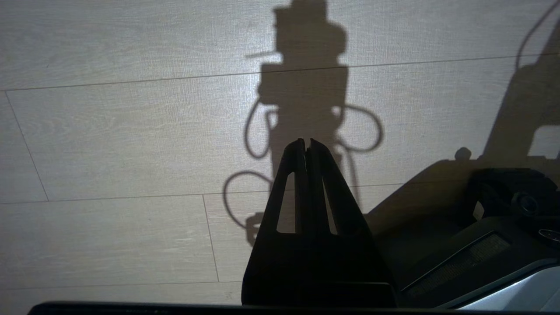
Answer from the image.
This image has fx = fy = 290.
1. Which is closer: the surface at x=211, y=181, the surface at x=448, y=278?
The surface at x=448, y=278
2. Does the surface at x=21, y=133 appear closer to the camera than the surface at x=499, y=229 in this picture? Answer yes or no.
No
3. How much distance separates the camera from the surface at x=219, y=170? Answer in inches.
19.0 in
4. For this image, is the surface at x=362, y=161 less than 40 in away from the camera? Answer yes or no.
Yes
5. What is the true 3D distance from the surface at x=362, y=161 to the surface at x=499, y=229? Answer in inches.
8.4 in
